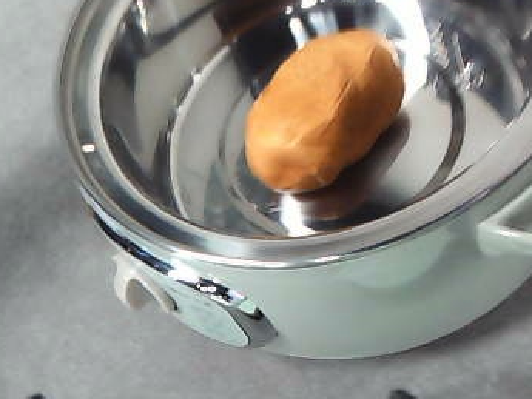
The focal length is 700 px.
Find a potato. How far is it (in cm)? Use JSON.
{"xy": [332, 97], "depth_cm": 32.5}
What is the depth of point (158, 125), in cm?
39.9
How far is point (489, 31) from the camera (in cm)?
35.3
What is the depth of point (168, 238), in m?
0.285
